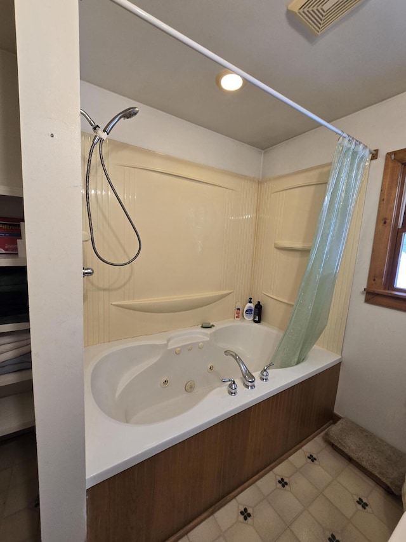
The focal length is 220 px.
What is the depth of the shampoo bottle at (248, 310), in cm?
215.4
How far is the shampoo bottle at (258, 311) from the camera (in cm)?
211.1
